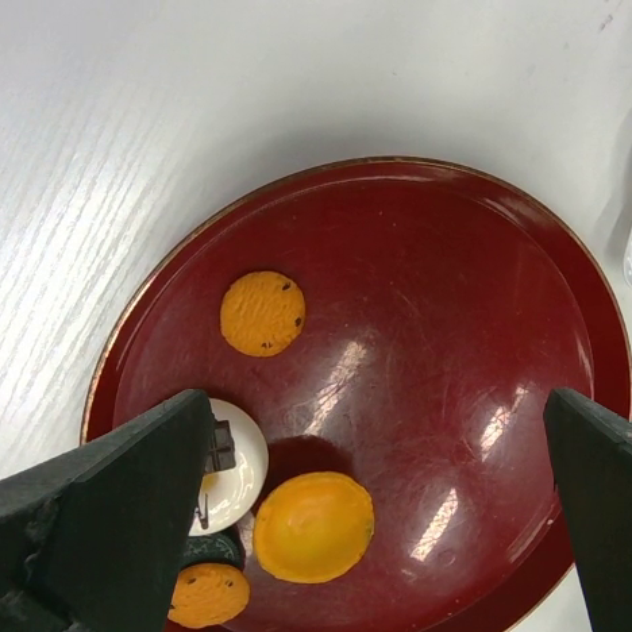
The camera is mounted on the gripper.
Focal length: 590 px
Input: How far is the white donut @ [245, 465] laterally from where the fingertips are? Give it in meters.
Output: Left by 0.064 meters
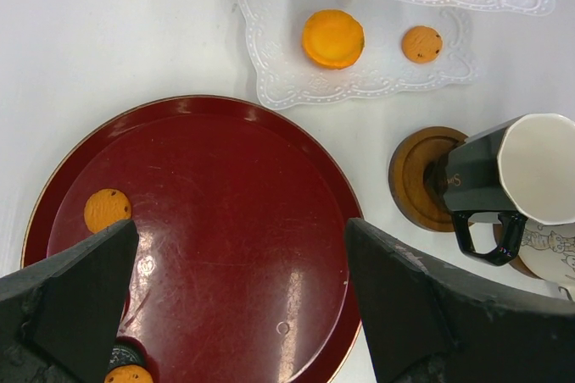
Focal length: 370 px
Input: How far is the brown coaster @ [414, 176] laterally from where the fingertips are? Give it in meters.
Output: Right by 0.174 meters
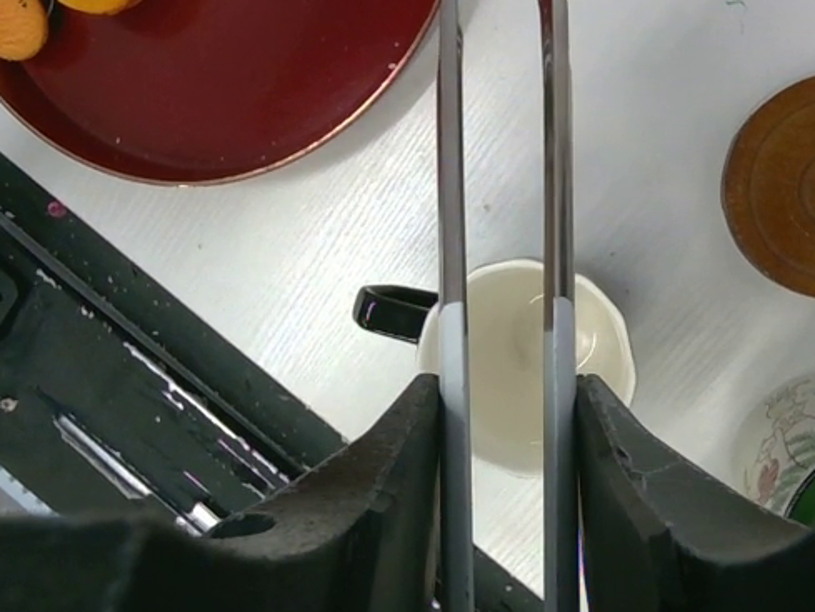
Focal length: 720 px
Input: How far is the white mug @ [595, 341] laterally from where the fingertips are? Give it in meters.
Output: Right by 0.031 meters
